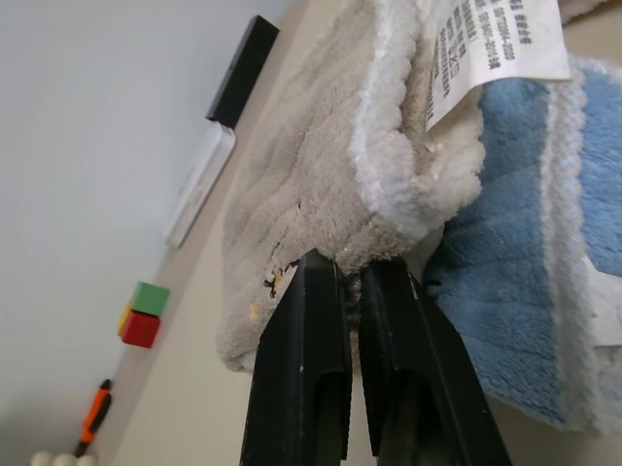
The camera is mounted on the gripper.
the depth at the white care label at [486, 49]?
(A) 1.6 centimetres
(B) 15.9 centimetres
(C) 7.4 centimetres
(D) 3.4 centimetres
(C) 7.4 centimetres
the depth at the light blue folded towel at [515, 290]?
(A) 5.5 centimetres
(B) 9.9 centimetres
(B) 9.9 centimetres
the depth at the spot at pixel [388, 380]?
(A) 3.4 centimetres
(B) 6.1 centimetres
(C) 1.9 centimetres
(B) 6.1 centimetres
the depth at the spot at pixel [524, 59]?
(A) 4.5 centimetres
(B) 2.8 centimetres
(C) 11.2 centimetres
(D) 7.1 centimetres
(D) 7.1 centimetres
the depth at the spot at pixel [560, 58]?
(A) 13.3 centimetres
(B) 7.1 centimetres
(B) 7.1 centimetres
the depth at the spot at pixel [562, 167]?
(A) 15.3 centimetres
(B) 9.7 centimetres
(B) 9.7 centimetres
